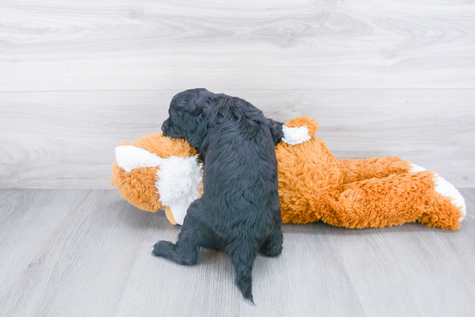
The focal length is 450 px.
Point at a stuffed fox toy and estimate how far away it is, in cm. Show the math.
Position in the image: (300, 182)
Edges: (113, 165), (462, 197)
Size in the image = sqrt((462 - 113)^2 + (197 - 165)^2) = 350 px
Real size: about 50.0 cm
Distance = focal length * real size / size in the image = 450 * 50.0 / 350 = 64.3 cm
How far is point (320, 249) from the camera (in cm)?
60.5
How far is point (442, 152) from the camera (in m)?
0.751
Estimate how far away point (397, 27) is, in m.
0.685
